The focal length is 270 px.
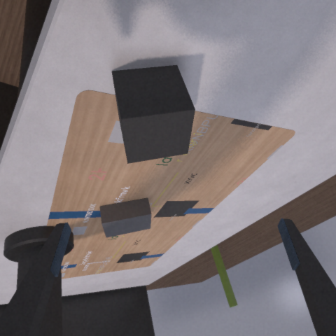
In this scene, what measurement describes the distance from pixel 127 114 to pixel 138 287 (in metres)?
0.84

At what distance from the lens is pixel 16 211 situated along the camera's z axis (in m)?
0.33

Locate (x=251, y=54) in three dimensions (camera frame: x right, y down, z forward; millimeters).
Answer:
(69, -93, 216)

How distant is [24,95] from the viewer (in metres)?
0.20

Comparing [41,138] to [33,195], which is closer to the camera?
[41,138]

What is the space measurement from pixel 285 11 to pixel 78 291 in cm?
76.0

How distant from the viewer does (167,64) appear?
20.7 centimetres

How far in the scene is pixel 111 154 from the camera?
0.925 ft

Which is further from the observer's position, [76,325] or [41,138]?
[76,325]

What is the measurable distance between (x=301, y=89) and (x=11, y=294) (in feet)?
2.22

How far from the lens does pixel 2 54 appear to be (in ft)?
3.21

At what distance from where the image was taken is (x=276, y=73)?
240 mm

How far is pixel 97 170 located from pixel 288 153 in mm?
259

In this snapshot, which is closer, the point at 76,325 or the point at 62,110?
the point at 62,110

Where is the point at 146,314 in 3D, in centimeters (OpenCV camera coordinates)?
(-6.7, 46.3, 85.5)

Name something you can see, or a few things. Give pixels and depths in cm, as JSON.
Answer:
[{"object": "block", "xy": [153, 112], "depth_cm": 17.8}]

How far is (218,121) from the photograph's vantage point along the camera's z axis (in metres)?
0.28

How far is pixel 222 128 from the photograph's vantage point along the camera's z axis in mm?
288
